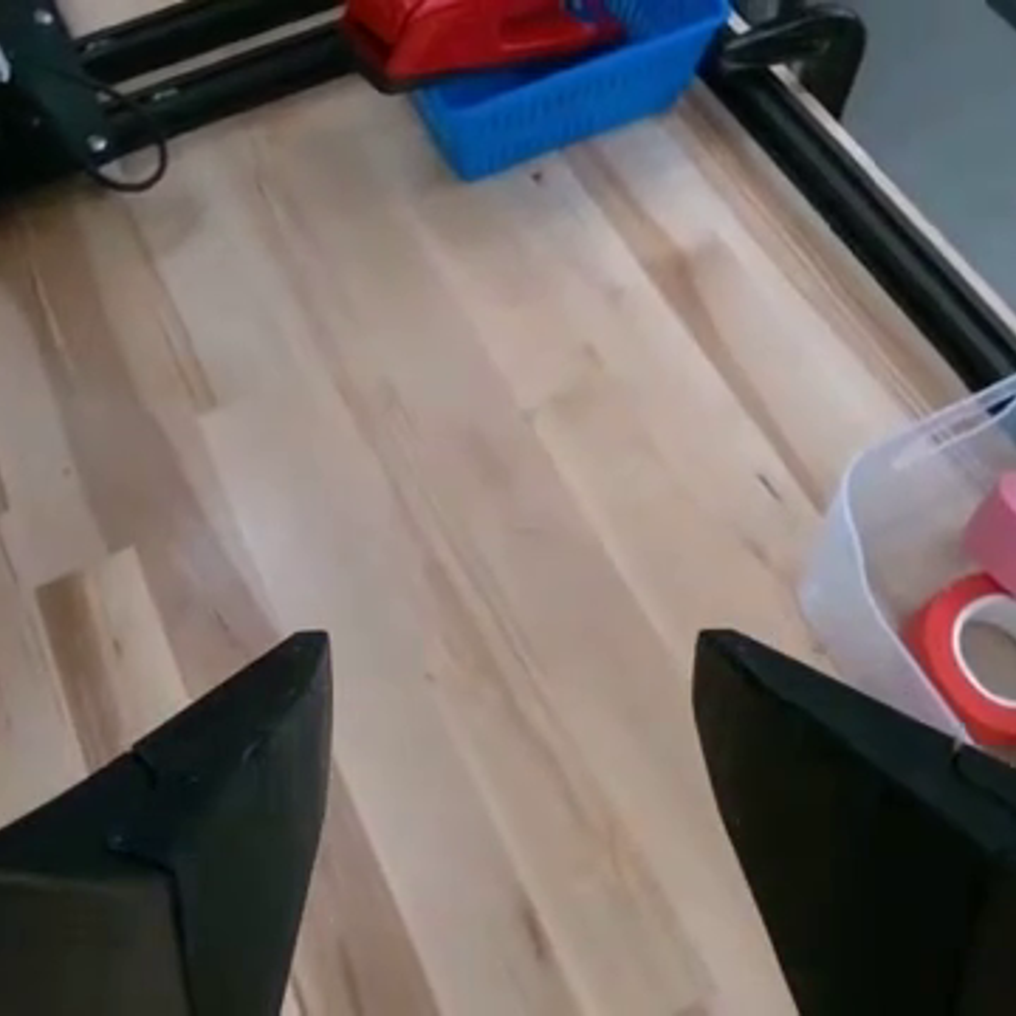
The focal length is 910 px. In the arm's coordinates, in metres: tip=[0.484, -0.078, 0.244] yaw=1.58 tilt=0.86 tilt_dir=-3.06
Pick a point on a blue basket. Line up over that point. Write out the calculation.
Blue basket: at (608, 80)
Where the gripper would land: (528, 892)
Error right in the picture ≈ 0.054 m
Error up in the picture ≈ 0.361 m
Picture right, in the arm's axes = (cos(yaw), sin(yaw)) = (cos(1.58), sin(1.58)) = (-0.009, 1.000)
Picture up, in the arm's axes = (-sin(yaw), cos(yaw)) = (-1.000, -0.009)
Move = error right × picture right + error up × picture up = 0.054 × (-0.009, 1.000) + 0.361 × (-1.000, -0.009) = (-0.361, 0.051) m
Goal = tip + move = (0.484, -0.078) + (-0.361, 0.051) = (0.123, -0.027) m
Distance to move = √((-0.361)² + 0.051²) = 0.365 m
Lined up already (within 0.02 m)? 0.365 ≥ 0.02, so no
